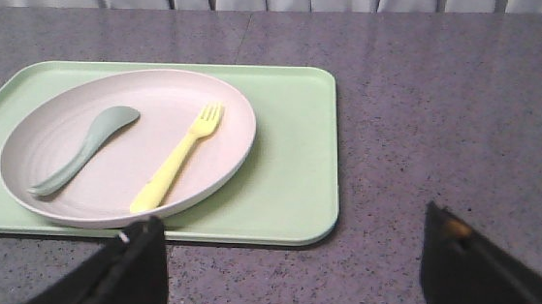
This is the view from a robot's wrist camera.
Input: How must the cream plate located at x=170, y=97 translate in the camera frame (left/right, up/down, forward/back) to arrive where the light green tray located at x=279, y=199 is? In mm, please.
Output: Right by 121mm / down by 93mm / back by 118mm.
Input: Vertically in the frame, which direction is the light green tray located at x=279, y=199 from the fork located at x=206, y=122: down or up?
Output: Down.
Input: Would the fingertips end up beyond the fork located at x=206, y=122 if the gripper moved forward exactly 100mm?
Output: No.
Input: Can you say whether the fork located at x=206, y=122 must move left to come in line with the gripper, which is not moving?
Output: No.
